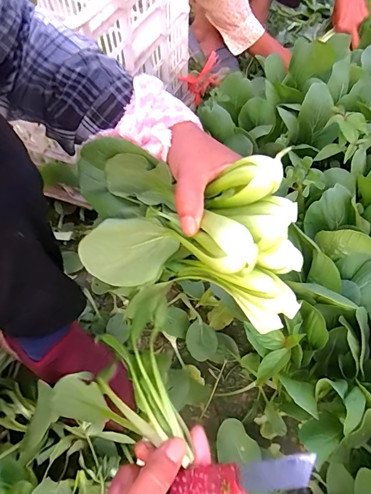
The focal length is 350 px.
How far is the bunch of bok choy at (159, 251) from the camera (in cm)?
29.1
